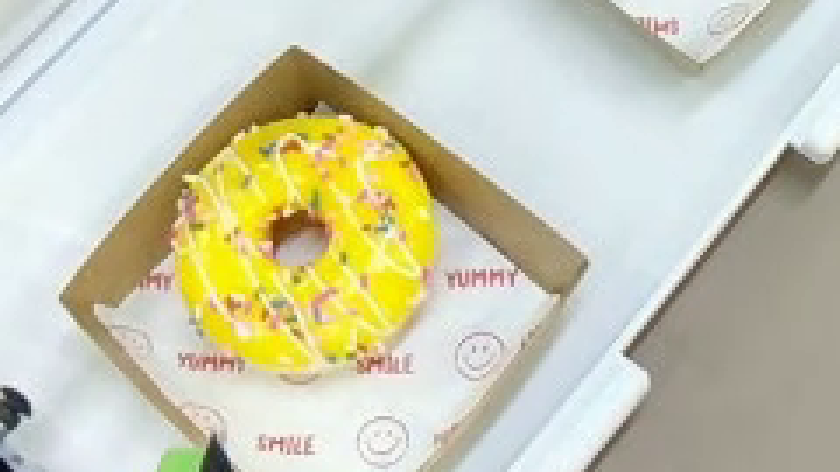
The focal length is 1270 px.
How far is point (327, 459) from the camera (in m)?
0.42
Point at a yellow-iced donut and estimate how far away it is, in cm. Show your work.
Pixel: (292, 180)
Opposite edges: (176, 244), (435, 244)
Size in the image = 435 - 176 = 259 px
Real size ≈ 9.2 cm
Distance from the camera = focal length * real size / size in the image = 1270 * 9.2 / 259 = 45.1 cm
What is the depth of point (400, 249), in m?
0.42
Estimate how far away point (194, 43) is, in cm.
50.4
